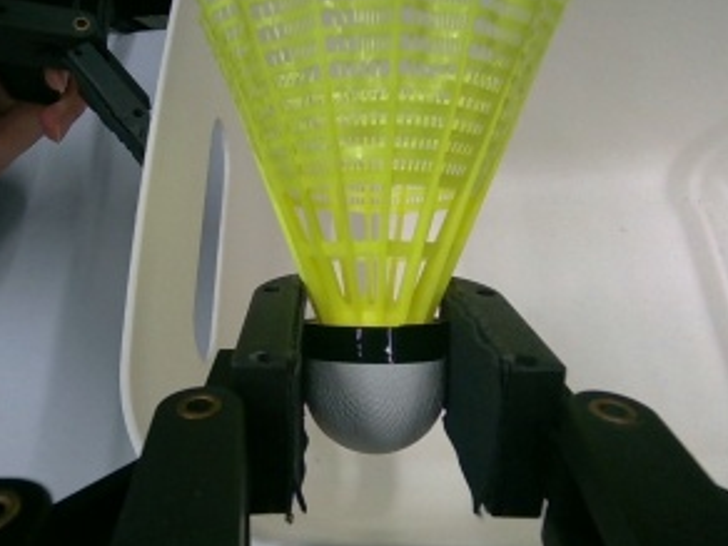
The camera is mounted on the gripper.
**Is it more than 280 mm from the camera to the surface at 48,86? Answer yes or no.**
no

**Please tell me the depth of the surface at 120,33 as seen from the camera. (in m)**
It's 0.33 m away.

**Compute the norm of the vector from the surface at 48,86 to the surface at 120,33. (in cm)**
About 17 cm apart.

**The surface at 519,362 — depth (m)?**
It's about 0.08 m away.

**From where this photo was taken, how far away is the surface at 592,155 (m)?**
Roughly 0.28 m.

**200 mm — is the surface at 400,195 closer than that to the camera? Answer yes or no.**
yes

